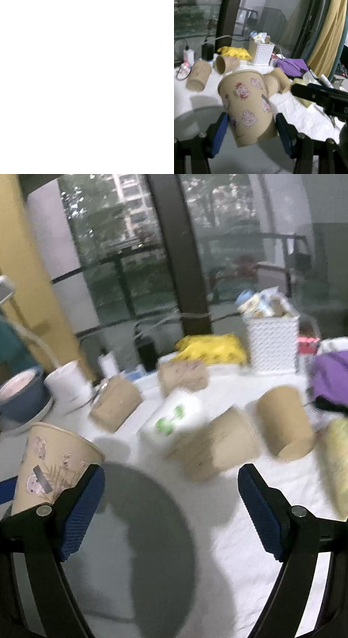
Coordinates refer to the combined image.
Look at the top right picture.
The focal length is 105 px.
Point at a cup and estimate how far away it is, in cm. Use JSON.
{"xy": [246, 108], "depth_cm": 10.5}
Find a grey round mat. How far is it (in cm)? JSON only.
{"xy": [186, 132], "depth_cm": 18.6}
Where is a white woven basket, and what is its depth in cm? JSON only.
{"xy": [262, 53], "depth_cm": 46.7}
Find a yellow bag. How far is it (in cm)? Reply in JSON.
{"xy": [234, 52], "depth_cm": 42.4}
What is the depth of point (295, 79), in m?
0.380
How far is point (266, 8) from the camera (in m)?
0.533
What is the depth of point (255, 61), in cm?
48.2
